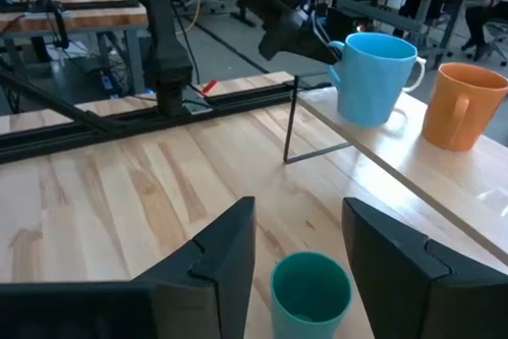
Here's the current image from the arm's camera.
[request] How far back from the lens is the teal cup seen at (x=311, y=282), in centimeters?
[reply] 35.4 cm.
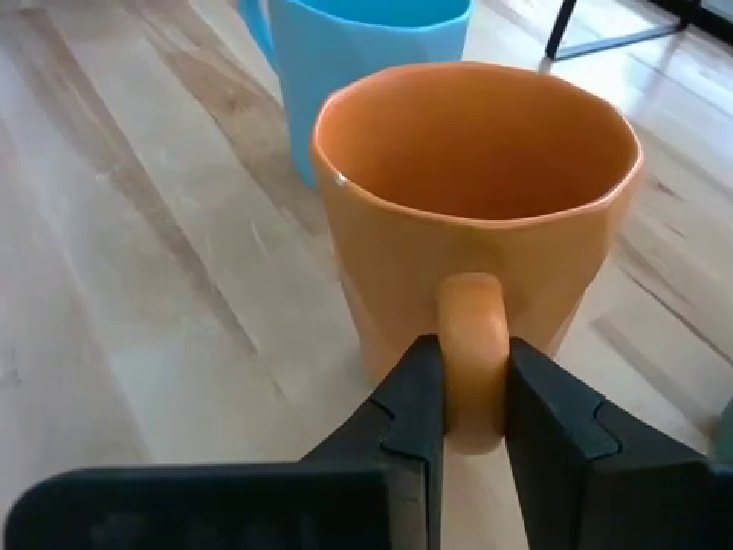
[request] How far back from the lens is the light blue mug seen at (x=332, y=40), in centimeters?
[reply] 18.3 cm.
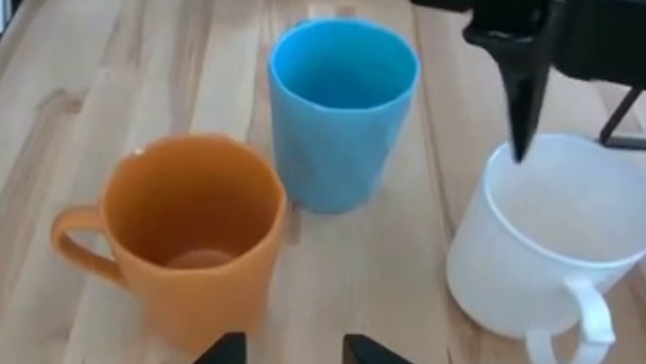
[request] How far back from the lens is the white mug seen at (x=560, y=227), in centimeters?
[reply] 31.4 cm.
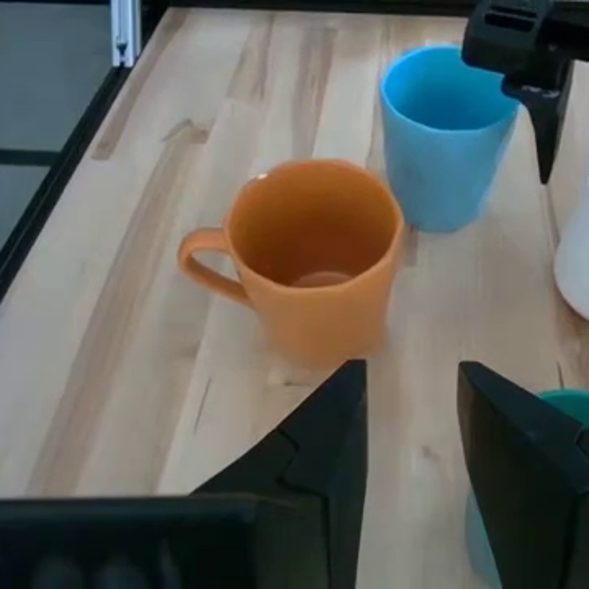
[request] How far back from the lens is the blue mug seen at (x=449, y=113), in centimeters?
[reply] 36.6 cm.
